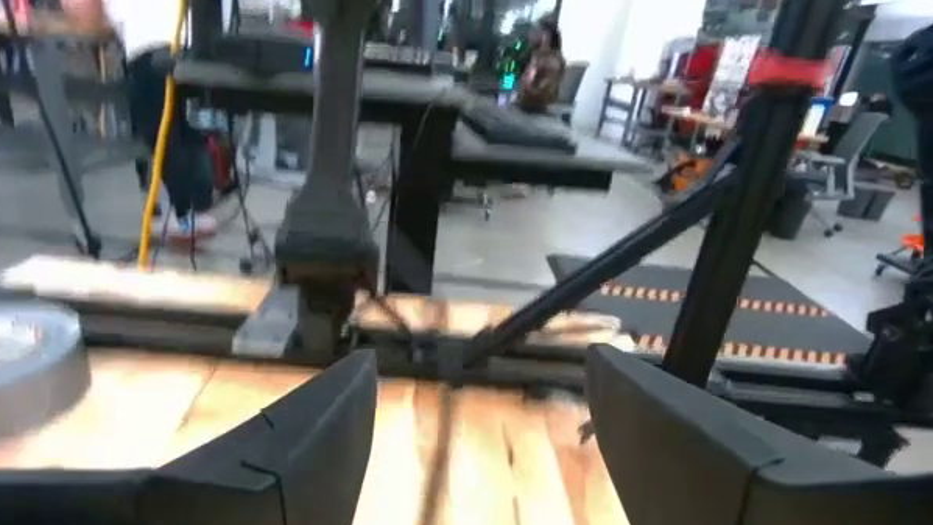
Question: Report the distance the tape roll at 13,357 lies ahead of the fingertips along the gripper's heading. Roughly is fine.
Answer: Approximately 24cm.

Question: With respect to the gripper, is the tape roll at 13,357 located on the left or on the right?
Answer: Left.

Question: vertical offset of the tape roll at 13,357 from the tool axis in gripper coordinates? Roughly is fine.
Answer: Down: 13cm.

